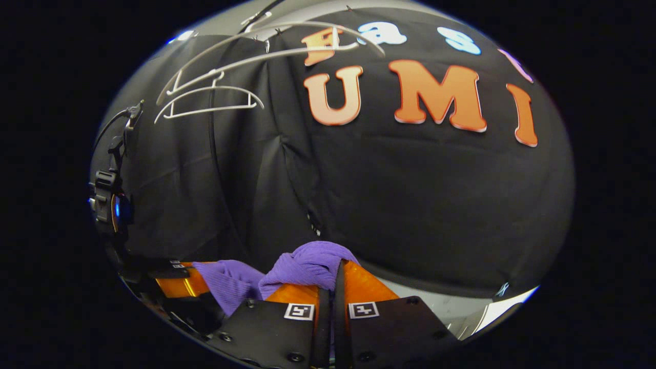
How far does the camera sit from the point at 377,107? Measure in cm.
59.1

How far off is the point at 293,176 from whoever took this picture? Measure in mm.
1069

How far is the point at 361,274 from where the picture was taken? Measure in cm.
10.3

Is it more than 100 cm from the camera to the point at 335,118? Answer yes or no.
no

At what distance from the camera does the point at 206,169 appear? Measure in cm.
71.8

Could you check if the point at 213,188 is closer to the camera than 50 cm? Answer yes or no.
no

